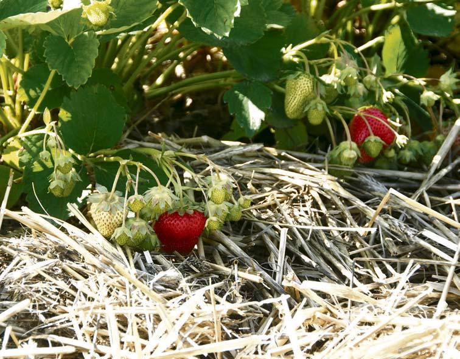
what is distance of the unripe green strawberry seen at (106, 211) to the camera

61 centimetres

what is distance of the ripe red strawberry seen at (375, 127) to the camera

72 centimetres

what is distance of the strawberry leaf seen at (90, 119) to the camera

68 centimetres

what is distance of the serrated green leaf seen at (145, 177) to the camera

66 centimetres

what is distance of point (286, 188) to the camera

70 centimetres

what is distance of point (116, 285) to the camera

57 centimetres

